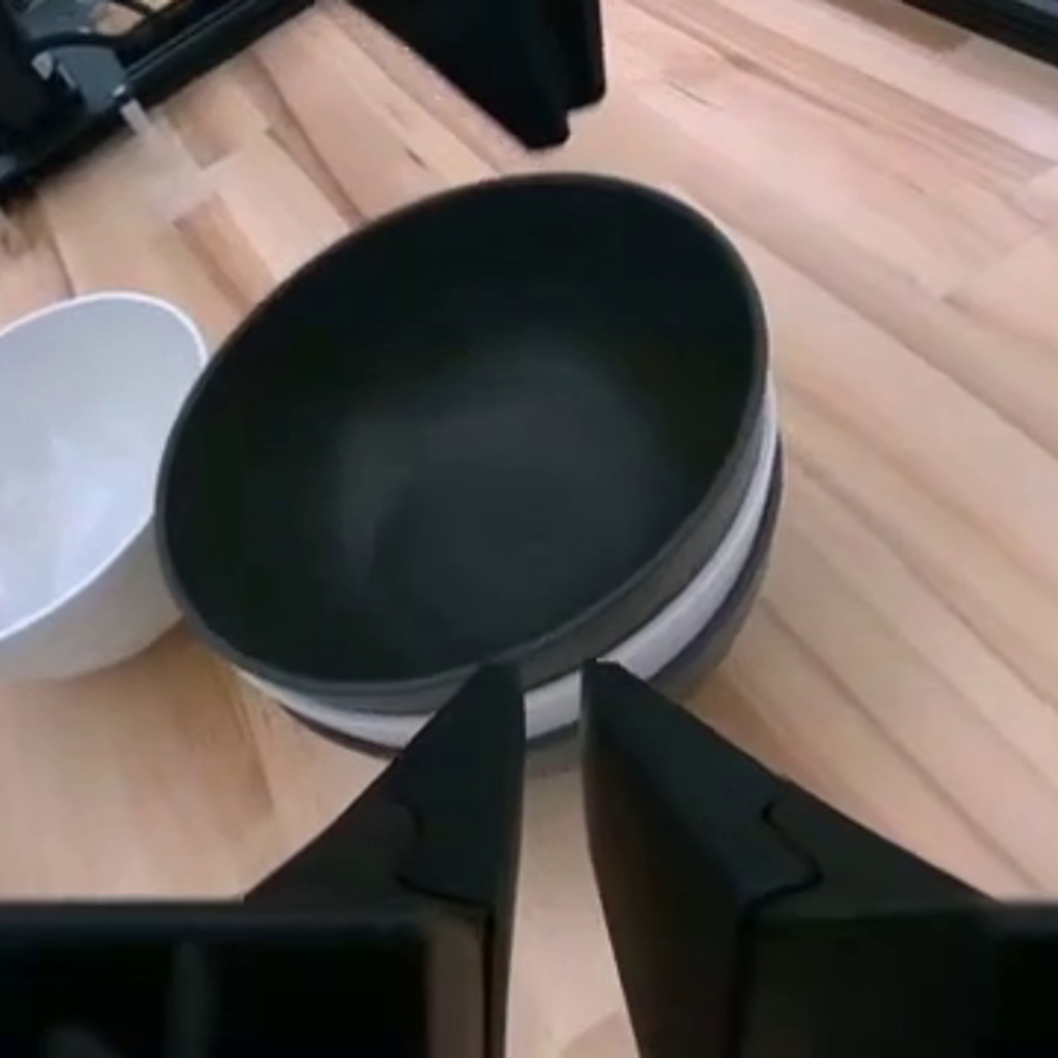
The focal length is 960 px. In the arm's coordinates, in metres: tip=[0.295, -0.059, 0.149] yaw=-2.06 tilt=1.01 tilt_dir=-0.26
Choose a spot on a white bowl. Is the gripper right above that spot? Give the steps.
White bowl: pixel (22, 483)
Where the gripper would land: (735, 972)
Error right in the picture ≈ -0.245 m
Error up in the picture ≈ 0.186 m
Picture right, in the arm's axes = (cos(yaw), sin(yaw)) = (cos(-2.06), sin(-2.06)) = (-0.470, -0.883)
Picture up, in the arm's axes = (-sin(yaw), cos(yaw)) = (0.883, -0.470)
Move = error right × picture right + error up × picture up = -0.245 × (-0.470, -0.883) + 0.186 × (0.883, -0.470) = (0.279, 0.129) m
Goal = tip + move = (0.295, -0.059) + (0.279, 0.129) = (0.574, 0.070) m
Length of the move = √(0.279² + 0.129²) = 0.307 m
Lined up (within 0.02 m)? 0.307 ≥ 0.02, so no
